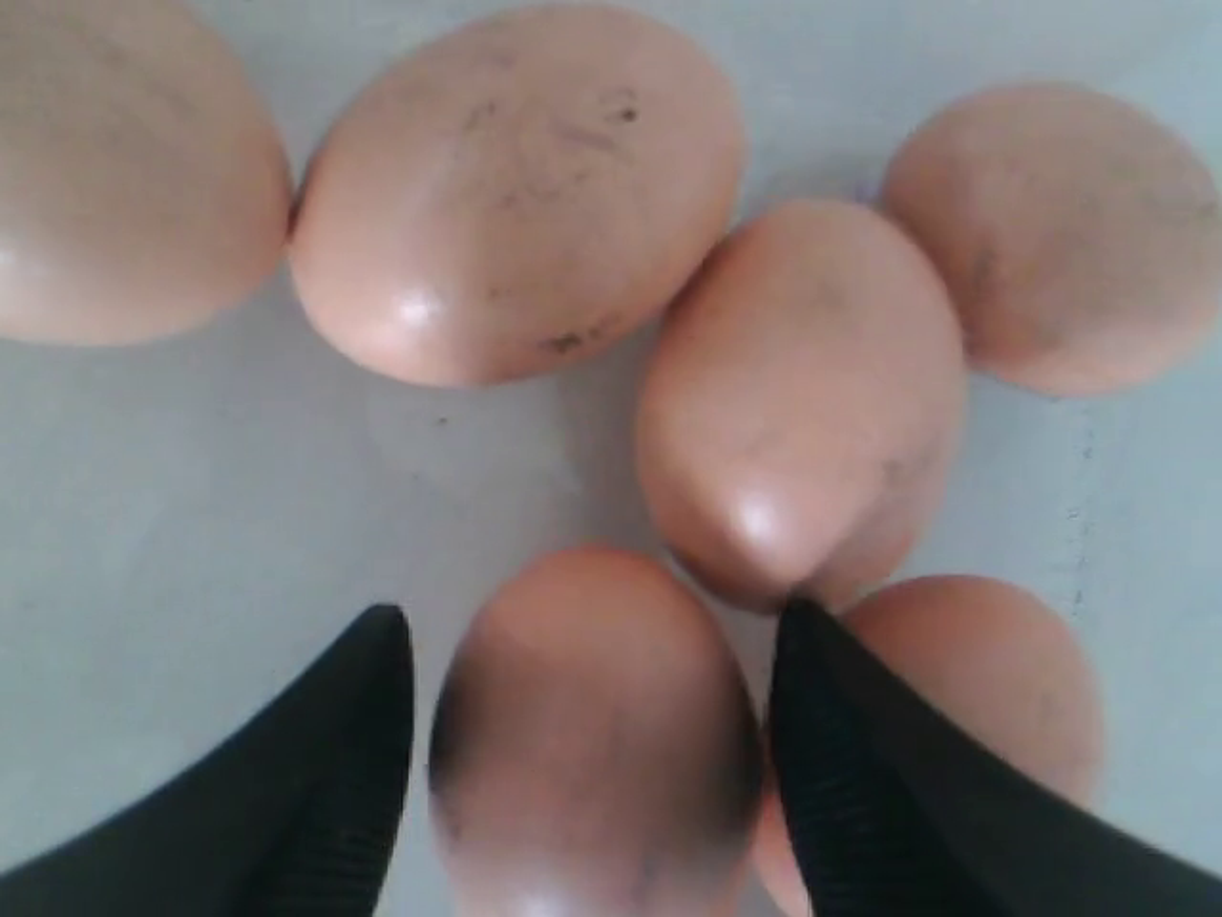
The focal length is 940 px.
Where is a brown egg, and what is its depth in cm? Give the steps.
Position in the image: (1066, 218)
Edges: (990, 90), (1153, 375)
Size in pixels = sqrt((1153 - 990)**2 + (375 - 90)**2) = 328 px
Physical size ~ 4.5 cm
Depth = focal length * physical size / size in pixels = 940 * 4.5 / 328 = 12.9 cm
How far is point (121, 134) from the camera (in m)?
0.087
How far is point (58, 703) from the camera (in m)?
0.130
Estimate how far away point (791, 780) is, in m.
0.111
